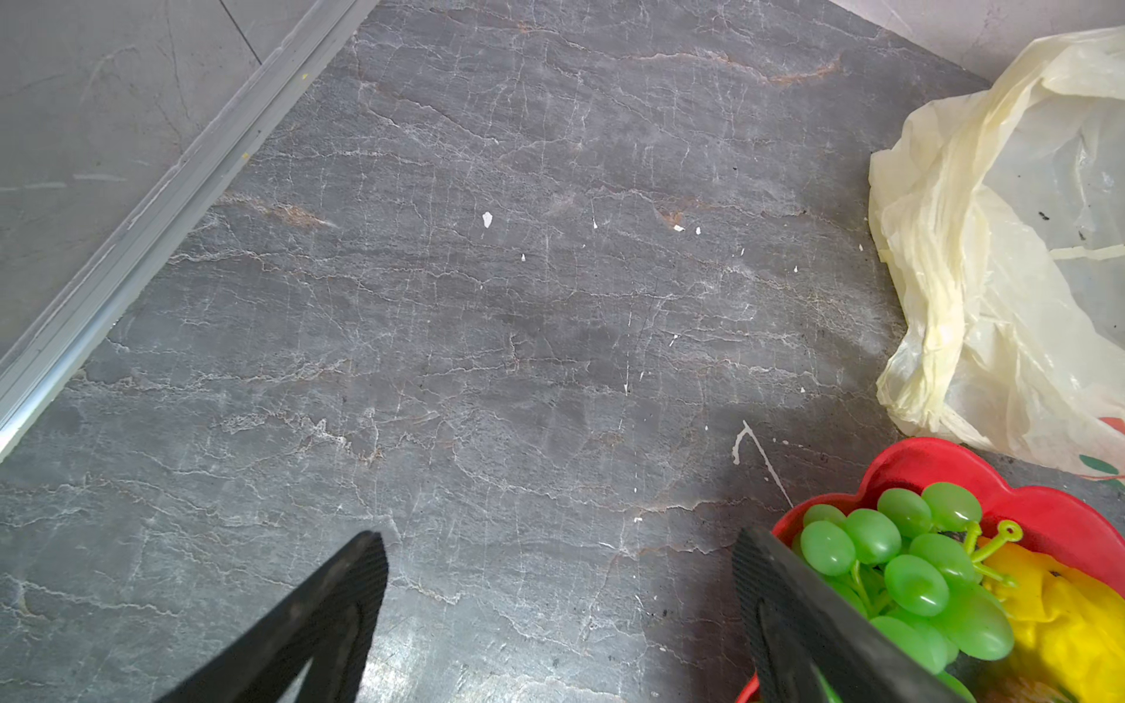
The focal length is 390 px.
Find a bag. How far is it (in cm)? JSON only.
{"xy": [1025, 311], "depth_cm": 20.4}
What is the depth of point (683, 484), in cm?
22.8
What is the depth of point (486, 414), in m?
0.23
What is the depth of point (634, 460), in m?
0.23
